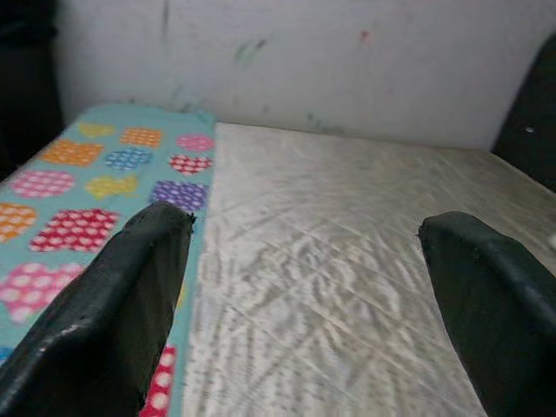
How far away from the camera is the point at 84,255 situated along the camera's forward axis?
649mm

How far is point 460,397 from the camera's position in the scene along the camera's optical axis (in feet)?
1.70

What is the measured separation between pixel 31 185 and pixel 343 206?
0.75m

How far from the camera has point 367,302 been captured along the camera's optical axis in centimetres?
65.7

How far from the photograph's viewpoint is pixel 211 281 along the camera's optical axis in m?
0.65

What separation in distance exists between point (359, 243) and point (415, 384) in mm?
340

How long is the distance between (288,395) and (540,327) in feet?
1.59

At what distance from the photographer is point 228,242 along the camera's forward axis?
0.75 m

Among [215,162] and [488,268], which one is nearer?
[488,268]

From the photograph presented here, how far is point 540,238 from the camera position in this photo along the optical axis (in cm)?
97.6

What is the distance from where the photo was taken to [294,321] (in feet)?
1.95

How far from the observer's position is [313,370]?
520mm

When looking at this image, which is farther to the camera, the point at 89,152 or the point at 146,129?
the point at 146,129

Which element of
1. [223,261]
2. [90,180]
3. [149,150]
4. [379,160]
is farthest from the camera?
[379,160]

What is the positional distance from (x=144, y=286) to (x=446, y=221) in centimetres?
7.5

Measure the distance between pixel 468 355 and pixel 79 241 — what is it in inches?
28.87

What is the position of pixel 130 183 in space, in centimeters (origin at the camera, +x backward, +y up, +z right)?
(-88.1, 5.1, -36.8)

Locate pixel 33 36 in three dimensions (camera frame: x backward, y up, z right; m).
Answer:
(-0.976, 0.460, -0.672)

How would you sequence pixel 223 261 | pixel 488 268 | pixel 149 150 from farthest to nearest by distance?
pixel 149 150 > pixel 223 261 > pixel 488 268

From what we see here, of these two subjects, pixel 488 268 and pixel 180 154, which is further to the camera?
pixel 180 154

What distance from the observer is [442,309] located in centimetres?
9.4

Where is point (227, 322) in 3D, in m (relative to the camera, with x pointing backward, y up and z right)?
(-0.572, -0.190, -0.084)

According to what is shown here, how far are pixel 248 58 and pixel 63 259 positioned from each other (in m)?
0.96
